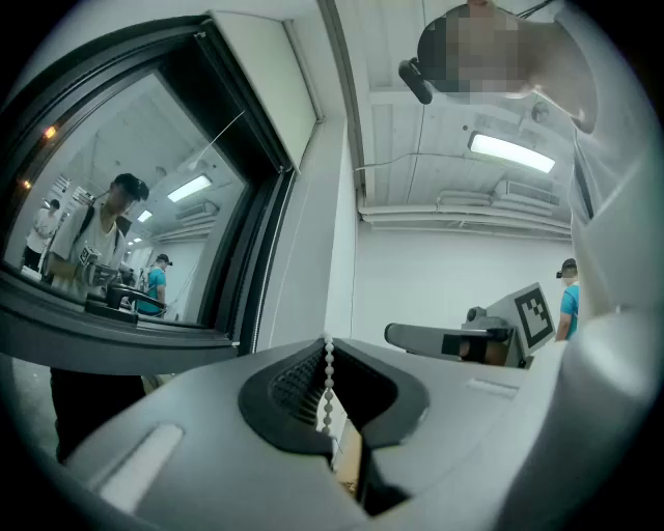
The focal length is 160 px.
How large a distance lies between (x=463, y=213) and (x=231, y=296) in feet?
8.504

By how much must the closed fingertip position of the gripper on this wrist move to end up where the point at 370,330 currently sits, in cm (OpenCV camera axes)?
(53.4, 82.0, 180.9)

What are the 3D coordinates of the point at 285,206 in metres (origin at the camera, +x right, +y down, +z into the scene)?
(-0.190, -0.249, 0.648)

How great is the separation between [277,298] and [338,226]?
14.41 inches

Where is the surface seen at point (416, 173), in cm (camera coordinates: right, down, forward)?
(107.4, -111.4, 162.8)

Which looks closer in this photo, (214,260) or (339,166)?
(214,260)

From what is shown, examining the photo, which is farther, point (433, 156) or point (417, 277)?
point (417, 277)

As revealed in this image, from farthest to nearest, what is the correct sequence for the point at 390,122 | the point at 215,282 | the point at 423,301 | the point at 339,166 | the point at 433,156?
the point at 423,301
the point at 433,156
the point at 390,122
the point at 339,166
the point at 215,282

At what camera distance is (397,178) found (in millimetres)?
1771

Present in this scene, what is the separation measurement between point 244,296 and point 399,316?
1.948 meters

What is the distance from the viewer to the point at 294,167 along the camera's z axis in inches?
27.22

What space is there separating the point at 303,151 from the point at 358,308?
6.139 feet

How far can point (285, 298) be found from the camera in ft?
1.672

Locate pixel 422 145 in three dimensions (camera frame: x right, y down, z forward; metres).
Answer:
(0.987, -1.252, 1.276)

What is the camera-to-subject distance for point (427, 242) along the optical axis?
212.1cm

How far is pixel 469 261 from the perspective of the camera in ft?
6.095

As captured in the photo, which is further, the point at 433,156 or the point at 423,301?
the point at 423,301

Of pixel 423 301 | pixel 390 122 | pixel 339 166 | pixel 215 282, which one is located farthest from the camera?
pixel 423 301

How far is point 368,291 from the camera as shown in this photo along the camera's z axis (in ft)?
6.881

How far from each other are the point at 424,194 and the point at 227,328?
2.508 meters

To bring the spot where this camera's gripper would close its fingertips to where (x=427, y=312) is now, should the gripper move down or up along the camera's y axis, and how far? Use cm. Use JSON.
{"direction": "down", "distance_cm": 59.3}

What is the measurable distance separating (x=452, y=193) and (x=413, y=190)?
556 millimetres

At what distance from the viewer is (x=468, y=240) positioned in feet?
6.422

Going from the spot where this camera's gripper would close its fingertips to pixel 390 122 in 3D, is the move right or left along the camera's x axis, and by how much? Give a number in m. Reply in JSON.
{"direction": "right", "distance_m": 0.575}

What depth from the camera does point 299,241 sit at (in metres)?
0.580

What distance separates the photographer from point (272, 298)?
52.1cm

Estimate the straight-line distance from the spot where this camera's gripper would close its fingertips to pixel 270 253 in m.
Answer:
0.506
